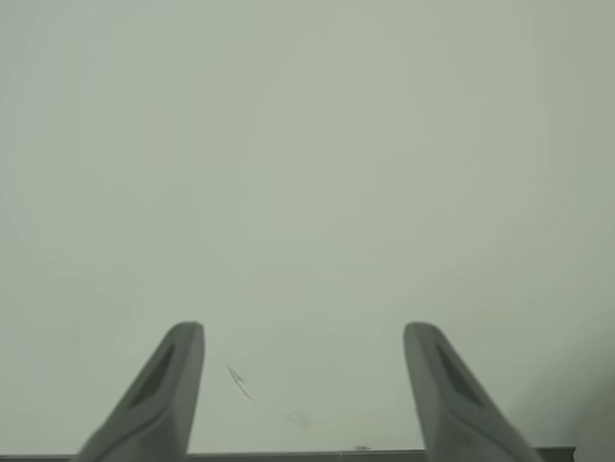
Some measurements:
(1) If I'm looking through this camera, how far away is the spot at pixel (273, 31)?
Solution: 19.5in
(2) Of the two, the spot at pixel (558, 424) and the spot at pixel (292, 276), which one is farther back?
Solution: The spot at pixel (558, 424)
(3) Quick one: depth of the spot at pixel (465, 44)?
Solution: 20.4in
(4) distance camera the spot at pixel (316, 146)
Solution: 21.4in
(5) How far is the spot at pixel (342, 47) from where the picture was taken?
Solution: 20.0in
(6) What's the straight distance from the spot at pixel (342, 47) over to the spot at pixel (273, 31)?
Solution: 2.7in
